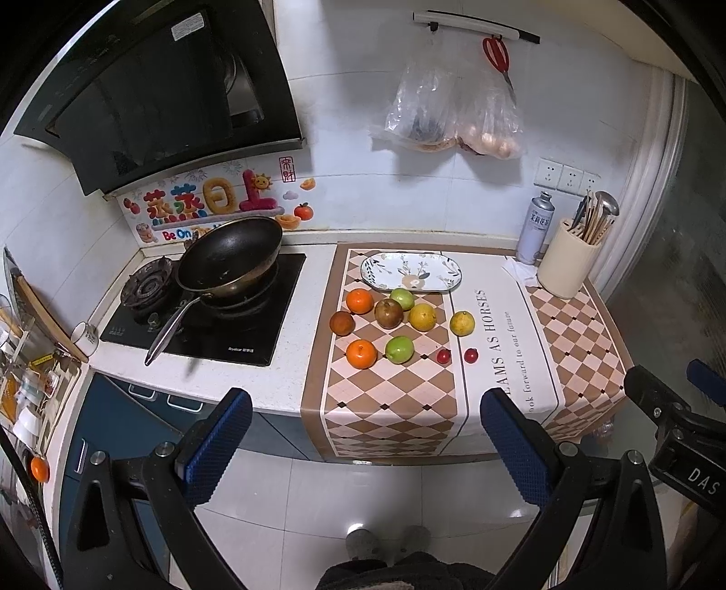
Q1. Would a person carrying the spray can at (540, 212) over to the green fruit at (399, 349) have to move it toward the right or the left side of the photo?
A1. left

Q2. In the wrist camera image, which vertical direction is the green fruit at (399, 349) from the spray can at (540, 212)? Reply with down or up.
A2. down

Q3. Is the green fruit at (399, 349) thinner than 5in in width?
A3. yes

